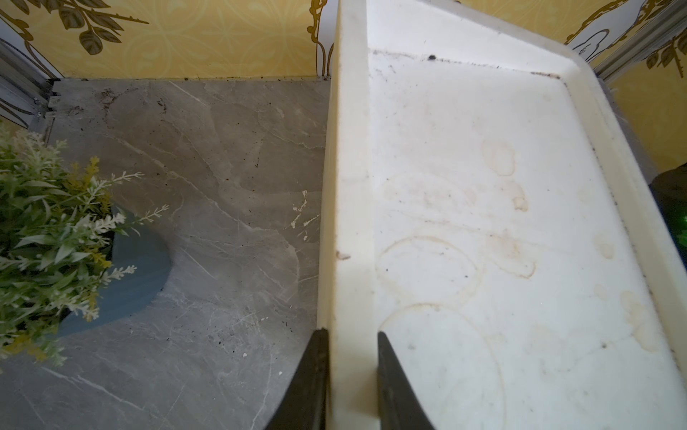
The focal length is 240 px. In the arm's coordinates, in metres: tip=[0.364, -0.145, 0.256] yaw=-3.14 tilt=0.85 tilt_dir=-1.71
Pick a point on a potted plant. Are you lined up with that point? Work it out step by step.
Potted plant: at (65, 240)
Where the gripper would land if lowered straight down: (343, 345)
Gap right in the image ≈ -0.181 m
Gap up in the image ≈ 0.054 m
Image right, in the arm's axes = (cos(yaw), sin(yaw)) = (cos(-3.14), sin(-3.14)) = (-1.000, -0.002)
Image up, in the arm's axes = (-sin(yaw), cos(yaw)) = (0.002, -1.000)
Move = gap right × image right + gap up × image up = -0.181 × (-1.000, -0.002) + 0.054 × (0.002, -1.000) = (0.181, -0.054) m
New position = tip + move = (0.364, -0.145) + (0.181, -0.054) = (0.545, -0.199) m
Distance to move = √(0.181² + (-0.054)²) = 0.189 m
Lined up (within 0.02 m)? 0.189 ≥ 0.02, so no
